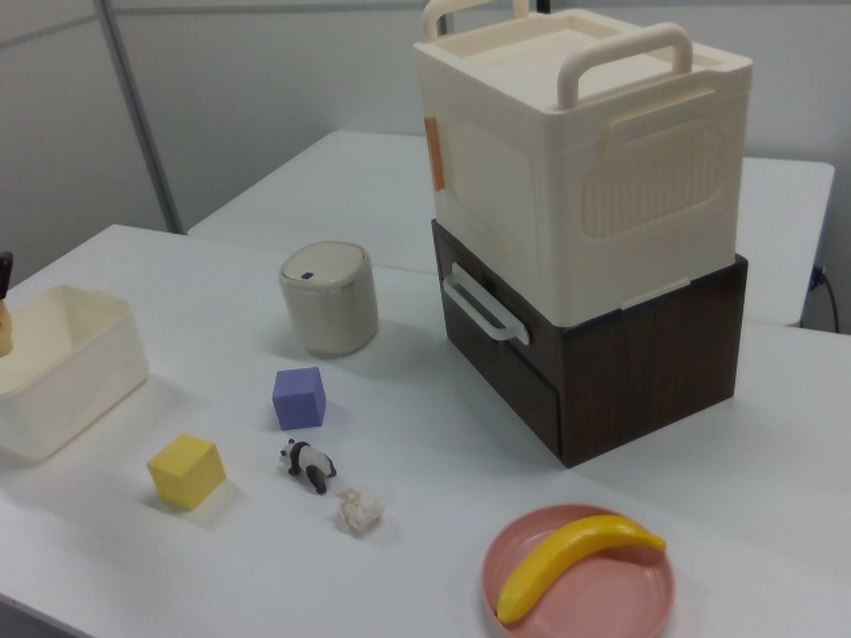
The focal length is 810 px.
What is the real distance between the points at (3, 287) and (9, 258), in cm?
4.1
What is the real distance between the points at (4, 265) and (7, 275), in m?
0.015
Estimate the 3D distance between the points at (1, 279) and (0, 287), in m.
0.011
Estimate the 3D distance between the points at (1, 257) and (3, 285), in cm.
3.7
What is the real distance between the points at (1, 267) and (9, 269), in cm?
0.9
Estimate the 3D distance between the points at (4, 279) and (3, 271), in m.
0.011
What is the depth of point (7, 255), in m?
1.062
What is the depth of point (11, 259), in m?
1.061
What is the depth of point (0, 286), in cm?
106.4
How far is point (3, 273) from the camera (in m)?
1.058
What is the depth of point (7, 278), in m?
1.063
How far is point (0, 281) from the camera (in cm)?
106.1
